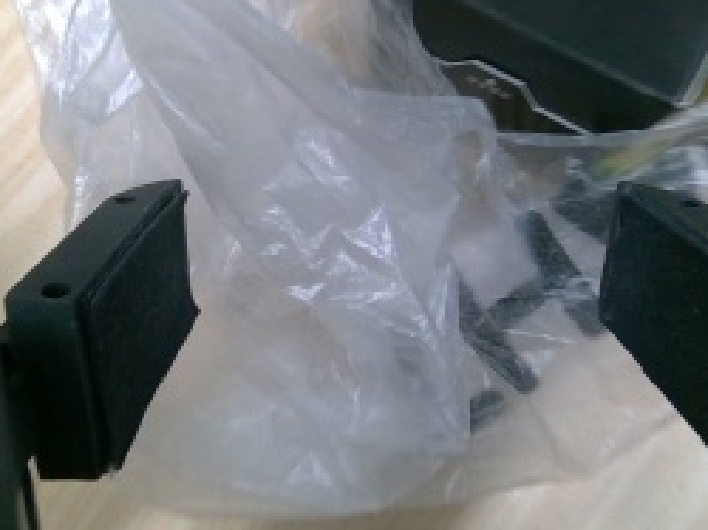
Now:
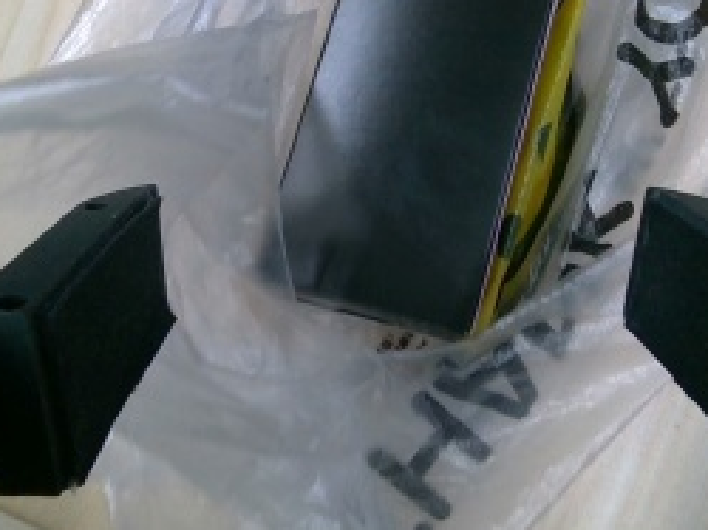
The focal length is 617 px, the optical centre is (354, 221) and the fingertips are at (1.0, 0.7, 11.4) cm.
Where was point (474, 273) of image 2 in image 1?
[706, 22]
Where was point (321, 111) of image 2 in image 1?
out of view
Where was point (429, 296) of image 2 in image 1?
[630, 36]
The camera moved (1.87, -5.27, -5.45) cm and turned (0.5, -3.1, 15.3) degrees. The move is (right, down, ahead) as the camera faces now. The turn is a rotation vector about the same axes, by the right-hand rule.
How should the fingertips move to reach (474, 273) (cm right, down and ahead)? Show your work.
Match in image 1: (706, 22)
Lens distortion: small
Without the rotation = (706, 22) rotated by (-0.5, 3.1, -15.3) degrees = (683, -71)
Parallax in y = -71 − 273 = -344 px
Pixels from centre = -71 − 221 = -292 px
Depth = (focal length × move down − pixels from centre × move ahead) / parallax = (617 × (-5.27) − (-292) × (-5.45)) / (-344) = (-3251.59 − 1591.4) / (-344) = -4842.99 / (-344) = 14.1 cm
Right of the camera = (x − centre x) × depth / focal length = (474 − 354) × 14.1 / 617 = 2.7 cm
Down from the camera = (y − centre y) × depth / focal length = (273 − 221) × 14.1 / 617 = 1.2 cm
From the fingertips = (right, down, depth) − fingertips = (2.7, 1.2, 14.1) − (1.0, 0.7, 11.4) = (1.7, 0.5, 2.7) cm
Between the fingers? no
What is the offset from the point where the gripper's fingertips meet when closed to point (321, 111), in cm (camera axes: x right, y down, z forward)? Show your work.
Match in image 1: out of view, so can't triangulate
Estimated depth ≈ 15.7 cm
Right of the camera = (x − centre x) × depth / focal length = (321 − 354) × 15.7 / 617 = -0.8 cm
Down from the camera = (y − centre y) × depth / focal length = (111 − 221) × 15.7 / 617 = -2.8 cm
From the fingertips = (right, down, depth) − fingertips = (-0.8, -2.8, 15.7) − (1.0, 0.7, 11.4) = (-1.8, -3.5, 4.3) cm
Between the fingers? no
